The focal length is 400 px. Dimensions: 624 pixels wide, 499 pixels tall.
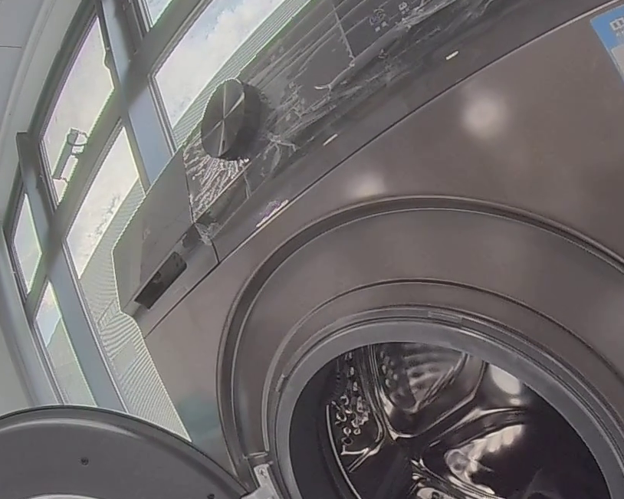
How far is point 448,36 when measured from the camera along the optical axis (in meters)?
0.198

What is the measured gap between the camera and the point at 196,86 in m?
1.597

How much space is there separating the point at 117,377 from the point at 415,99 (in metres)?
2.668

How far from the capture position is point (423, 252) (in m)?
0.234

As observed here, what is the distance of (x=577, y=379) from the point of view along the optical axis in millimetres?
175

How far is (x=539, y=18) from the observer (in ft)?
0.557

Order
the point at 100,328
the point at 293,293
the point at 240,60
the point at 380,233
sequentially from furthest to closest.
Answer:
the point at 100,328
the point at 240,60
the point at 293,293
the point at 380,233

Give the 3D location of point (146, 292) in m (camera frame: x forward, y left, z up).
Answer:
(0.428, 0.179, -0.040)

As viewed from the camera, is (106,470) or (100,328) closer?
(106,470)

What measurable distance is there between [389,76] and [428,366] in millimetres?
452

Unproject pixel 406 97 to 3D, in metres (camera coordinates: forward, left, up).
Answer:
(0.220, -0.050, 0.087)

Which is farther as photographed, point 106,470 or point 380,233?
point 106,470

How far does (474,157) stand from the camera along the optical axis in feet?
0.659

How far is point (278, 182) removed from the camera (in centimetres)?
28.8

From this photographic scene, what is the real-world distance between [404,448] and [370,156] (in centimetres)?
50.1

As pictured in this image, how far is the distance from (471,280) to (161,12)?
6.713 ft

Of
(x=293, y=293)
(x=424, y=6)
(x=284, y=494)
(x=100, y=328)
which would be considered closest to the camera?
(x=424, y=6)

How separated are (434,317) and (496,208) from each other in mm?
76

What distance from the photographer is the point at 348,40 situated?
0.779ft

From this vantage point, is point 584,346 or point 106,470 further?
point 106,470

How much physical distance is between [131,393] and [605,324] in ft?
8.564

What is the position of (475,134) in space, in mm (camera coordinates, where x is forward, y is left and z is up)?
(199, -83, 64)

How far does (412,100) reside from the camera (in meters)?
0.219
